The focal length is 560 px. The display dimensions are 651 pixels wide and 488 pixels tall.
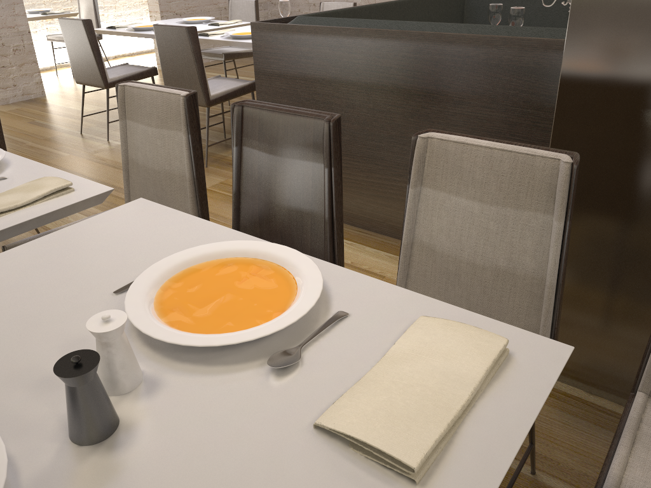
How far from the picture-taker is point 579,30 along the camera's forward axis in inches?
56.3

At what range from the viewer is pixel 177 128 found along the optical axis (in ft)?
5.92

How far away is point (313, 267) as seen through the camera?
97cm

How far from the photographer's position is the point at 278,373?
2.55 feet

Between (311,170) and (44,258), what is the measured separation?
691 millimetres

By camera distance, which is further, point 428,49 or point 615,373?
point 428,49

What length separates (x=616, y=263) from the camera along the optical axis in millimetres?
1583

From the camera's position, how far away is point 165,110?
5.94 ft

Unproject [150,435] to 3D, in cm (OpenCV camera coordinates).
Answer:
(-21, 26, 68)

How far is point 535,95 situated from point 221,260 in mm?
1569

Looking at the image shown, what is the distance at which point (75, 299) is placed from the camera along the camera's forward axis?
3.16 ft

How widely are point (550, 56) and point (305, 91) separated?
3.89 ft

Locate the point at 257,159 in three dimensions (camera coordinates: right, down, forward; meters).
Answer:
(-0.19, -0.18, 1.62)

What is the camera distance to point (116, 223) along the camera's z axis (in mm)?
1238

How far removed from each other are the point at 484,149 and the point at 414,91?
1287 millimetres

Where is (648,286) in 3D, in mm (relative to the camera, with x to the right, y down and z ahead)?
(892, 182, 1554)

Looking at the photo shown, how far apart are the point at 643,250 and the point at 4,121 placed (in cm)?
526

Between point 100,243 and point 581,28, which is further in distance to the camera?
point 581,28

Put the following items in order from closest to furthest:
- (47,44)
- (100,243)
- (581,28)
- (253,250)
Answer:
(253,250) < (100,243) < (581,28) < (47,44)

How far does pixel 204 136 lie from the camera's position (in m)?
4.48

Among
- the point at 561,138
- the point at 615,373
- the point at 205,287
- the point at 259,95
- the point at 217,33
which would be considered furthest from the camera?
the point at 217,33

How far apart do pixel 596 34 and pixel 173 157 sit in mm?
1285

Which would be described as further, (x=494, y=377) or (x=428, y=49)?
(x=428, y=49)
